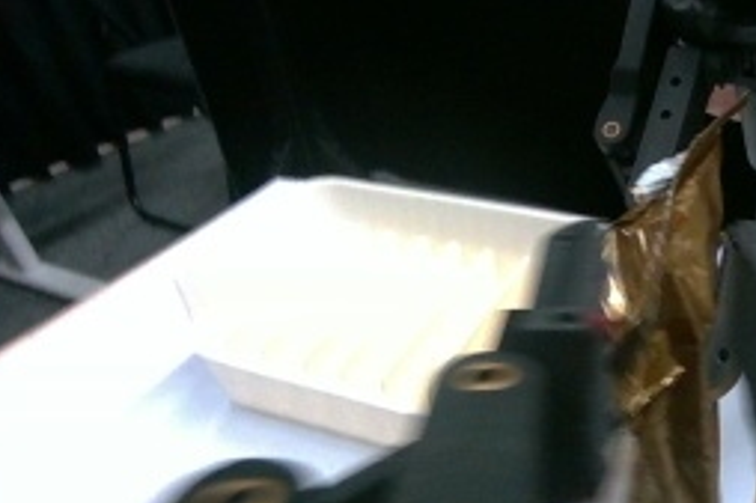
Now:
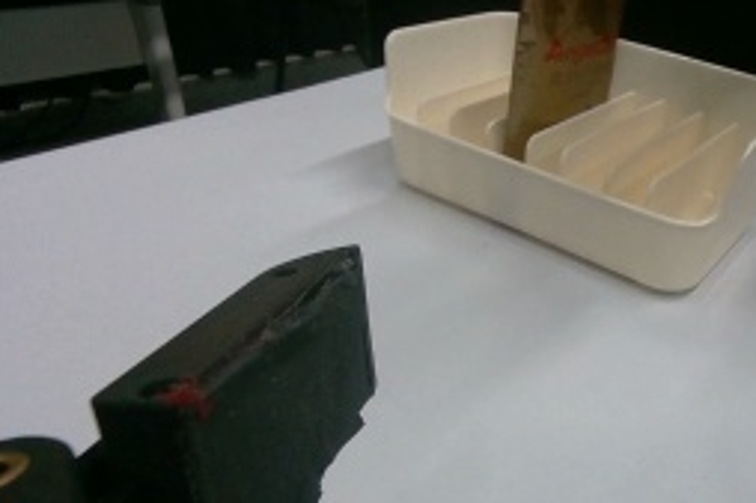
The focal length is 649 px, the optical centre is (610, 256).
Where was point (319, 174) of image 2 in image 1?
[142, 413]
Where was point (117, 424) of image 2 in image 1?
on the gripper
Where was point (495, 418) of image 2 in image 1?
out of view
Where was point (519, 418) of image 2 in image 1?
out of view
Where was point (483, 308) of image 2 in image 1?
out of view
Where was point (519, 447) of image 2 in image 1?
out of view
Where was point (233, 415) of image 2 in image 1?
on the gripper
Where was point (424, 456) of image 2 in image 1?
out of view
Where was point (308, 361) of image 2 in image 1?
on the gripper
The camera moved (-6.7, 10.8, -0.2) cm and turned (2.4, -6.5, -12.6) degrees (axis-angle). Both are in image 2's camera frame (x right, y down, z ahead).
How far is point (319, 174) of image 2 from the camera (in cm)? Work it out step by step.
Same point in image 1: (142, 413)
Lens distortion: small
Without the rotation = (142, 413) rotated by (-2.4, 6.5, 12.6) degrees = (219, 338)
Parallax in y = 338 - 174 = 164 px
Pixels from centre = 338 - 256 = 82 px
Depth = (focal length · move down - pixels from centre · move ahead) / parallax = (649 · 10.8 - 82 · (-0.2)) / 164 = (7009.2 - (-16.4)) / 164 = 7025.6 / 164 = 42.8 cm
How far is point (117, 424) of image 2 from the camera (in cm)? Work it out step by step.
Same point in image 1: it moves with the camera, so can't triangulate
Estimated depth ≈ 5.7 cm
